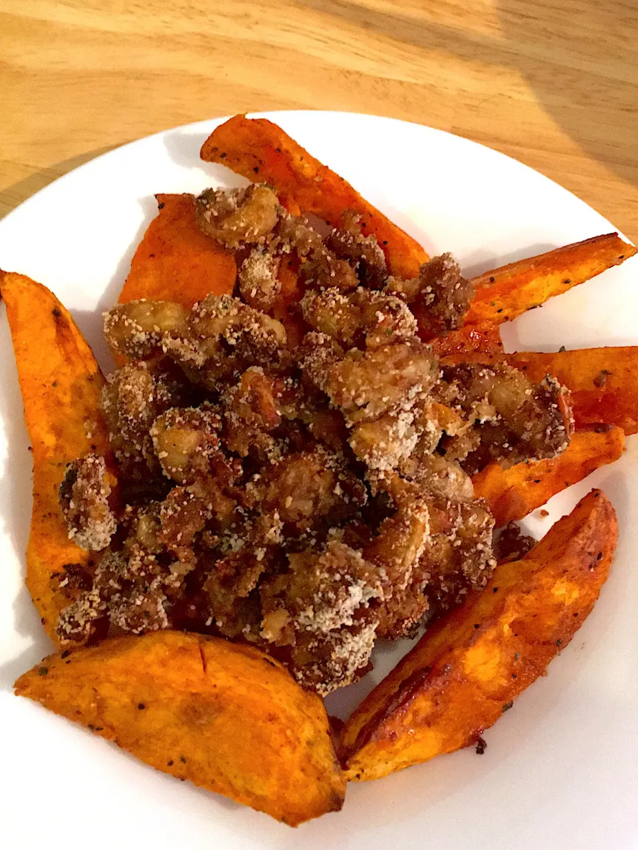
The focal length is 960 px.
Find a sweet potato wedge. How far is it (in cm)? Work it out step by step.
Location: (202, 718)
Edges: (48, 657), (342, 774)
Size in the image = √((342 − 48)² + (774 − 657)²) = 316 px
Actual size ≈ 9.7 cm
Depth = focal length × actual size / size in the image = 960 × 9.7 / 316 = 29.5 cm
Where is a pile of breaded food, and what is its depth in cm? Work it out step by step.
Location: (295, 451)
Edges: (70, 643), (470, 285)
Size in the image = √((470 − 70)² + (643 − 285)²) = 537 px
Actual size ≈ 17.5 cm
Depth = focal length × actual size / size in the image = 960 × 17.5 / 537 = 31.3 cm
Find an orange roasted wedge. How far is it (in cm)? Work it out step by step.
Location: (483, 649)
Edges: (351, 779), (616, 524)
Size in the image = √((616 − 351)² + (779 − 524)²) = 368 px
Actual size ≈ 11.9 cm
Depth = focal length × actual size / size in the image = 960 × 11.9 / 368 = 31.0 cm
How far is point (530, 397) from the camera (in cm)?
32.1
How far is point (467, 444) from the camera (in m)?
0.323
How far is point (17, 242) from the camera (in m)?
0.354
